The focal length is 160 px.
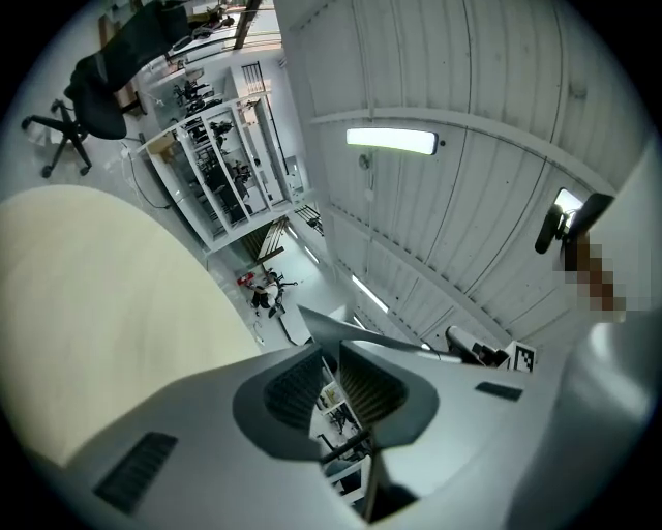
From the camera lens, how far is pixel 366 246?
3.442 m

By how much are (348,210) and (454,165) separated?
2.314 m

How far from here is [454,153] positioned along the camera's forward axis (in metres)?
1.089

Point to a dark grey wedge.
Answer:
(362, 334)

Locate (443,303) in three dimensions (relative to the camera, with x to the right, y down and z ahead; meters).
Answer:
(1.881, 0.642, 2.246)

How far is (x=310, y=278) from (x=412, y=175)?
4.625 metres

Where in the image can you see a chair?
(97, 89)

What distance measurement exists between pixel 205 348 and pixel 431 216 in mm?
2354

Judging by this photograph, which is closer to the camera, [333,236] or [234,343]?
[234,343]

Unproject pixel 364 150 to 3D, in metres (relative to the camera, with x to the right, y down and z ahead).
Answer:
(0.512, -1.727, 2.015)

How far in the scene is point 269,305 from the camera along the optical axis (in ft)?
11.115

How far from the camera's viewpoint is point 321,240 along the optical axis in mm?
5625

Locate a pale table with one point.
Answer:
(93, 310)

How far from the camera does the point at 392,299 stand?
12.001ft

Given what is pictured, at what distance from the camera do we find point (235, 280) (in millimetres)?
3272

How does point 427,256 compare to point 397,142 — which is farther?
point 427,256

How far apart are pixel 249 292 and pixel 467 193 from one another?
4.409 meters

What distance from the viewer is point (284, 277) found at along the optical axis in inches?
220.78

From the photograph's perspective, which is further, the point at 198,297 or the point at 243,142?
the point at 243,142

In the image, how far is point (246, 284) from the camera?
11.543 feet

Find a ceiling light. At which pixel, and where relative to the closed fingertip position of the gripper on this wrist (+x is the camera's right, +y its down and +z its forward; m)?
(391, 140), offset (0.593, -1.289, 1.132)
